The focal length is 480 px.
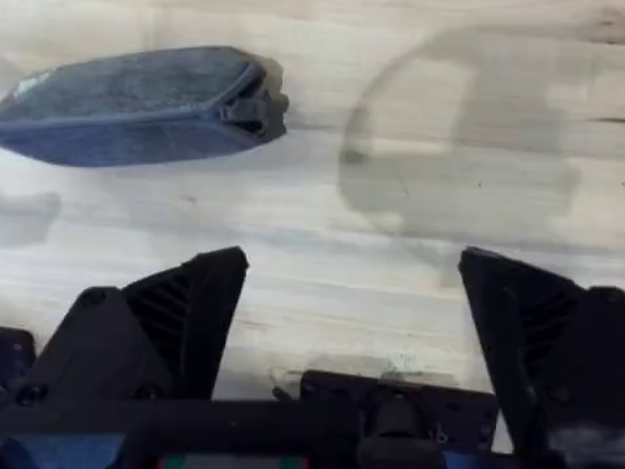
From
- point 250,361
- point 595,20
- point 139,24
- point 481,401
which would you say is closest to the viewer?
point 595,20

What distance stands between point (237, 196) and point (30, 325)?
282mm

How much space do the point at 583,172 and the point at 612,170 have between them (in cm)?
2.3

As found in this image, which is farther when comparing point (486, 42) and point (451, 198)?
point (451, 198)

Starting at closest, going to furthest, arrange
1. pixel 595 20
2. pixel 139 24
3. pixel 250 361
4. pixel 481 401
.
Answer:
pixel 595 20, pixel 139 24, pixel 481 401, pixel 250 361

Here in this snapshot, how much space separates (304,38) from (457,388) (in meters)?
0.362

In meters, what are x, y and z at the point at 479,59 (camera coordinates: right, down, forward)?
(0.137, -0.144, 0.380)

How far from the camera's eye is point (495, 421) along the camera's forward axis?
1.521 feet

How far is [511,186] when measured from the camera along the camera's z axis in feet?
1.328

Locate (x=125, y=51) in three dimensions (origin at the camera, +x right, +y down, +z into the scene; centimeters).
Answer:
(-16.4, -16.2, 43.3)

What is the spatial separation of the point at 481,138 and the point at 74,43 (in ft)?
1.208

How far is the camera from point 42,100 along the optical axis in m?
0.370

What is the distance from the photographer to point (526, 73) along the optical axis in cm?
37.6

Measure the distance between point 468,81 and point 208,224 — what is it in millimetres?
270

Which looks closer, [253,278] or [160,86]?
[160,86]

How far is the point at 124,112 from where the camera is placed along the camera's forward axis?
35.4 cm

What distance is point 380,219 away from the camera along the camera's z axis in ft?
1.427

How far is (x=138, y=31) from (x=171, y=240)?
0.626 feet

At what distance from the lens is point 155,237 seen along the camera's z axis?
482mm

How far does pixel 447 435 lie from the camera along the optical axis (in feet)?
1.558

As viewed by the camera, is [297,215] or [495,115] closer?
[495,115]

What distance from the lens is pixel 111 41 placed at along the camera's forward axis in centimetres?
43.2

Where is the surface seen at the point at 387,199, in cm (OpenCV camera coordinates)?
(6.8, -3.1, 42.8)
